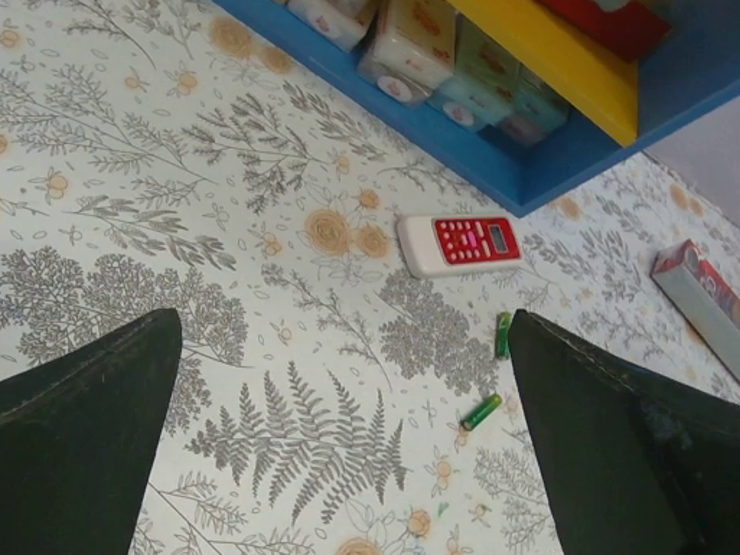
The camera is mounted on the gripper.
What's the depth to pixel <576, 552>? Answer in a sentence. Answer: Looking through the camera, pixel <576, 552> is about 0.111 m away.
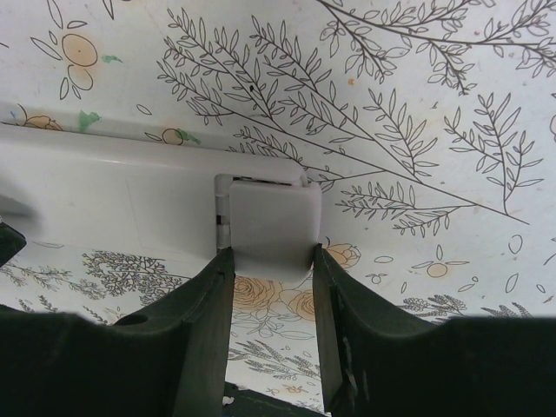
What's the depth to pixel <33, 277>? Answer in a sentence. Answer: Looking through the camera, pixel <33, 277> is about 0.207 m away.
